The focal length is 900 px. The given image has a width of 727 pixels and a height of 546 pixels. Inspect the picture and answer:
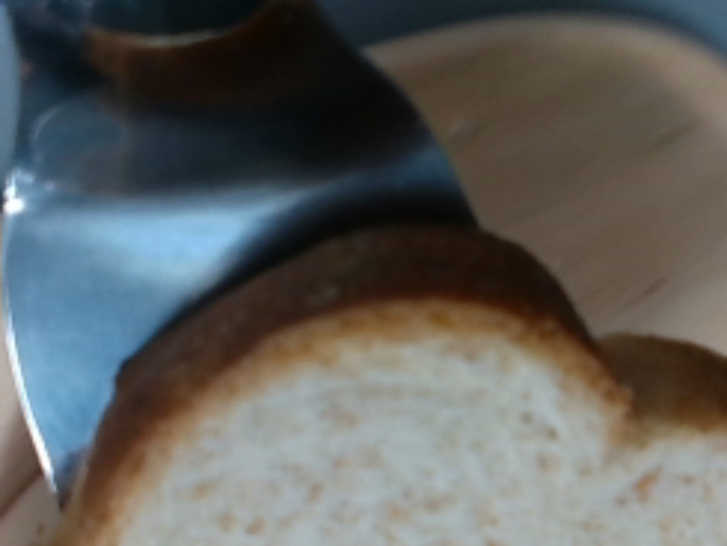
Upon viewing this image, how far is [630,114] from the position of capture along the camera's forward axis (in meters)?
0.156

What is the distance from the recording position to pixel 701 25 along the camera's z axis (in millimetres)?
171

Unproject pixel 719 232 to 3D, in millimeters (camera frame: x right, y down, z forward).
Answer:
(69, -8, 176)

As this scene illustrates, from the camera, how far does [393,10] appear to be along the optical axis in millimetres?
154

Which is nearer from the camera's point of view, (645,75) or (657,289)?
(645,75)

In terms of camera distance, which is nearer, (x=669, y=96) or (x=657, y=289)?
(x=669, y=96)

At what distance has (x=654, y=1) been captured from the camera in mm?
166

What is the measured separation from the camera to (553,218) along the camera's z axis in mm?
163

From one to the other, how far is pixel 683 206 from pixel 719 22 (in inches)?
1.39

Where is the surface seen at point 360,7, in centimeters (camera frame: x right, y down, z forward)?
(0.0, -4.4, 15.2)

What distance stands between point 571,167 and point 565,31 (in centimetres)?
2.4

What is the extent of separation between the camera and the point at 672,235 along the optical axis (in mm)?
173

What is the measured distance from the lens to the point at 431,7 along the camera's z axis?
15.5 centimetres

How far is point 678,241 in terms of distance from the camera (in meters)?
0.174

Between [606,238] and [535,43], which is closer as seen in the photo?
[535,43]

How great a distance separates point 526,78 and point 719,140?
1.66 inches

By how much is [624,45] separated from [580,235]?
35 mm

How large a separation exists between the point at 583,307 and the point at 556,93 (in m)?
0.046

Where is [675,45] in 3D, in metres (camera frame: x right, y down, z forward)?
(0.052, -0.038, 0.153)

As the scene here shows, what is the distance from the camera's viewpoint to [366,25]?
154 millimetres

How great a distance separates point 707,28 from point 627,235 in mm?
42
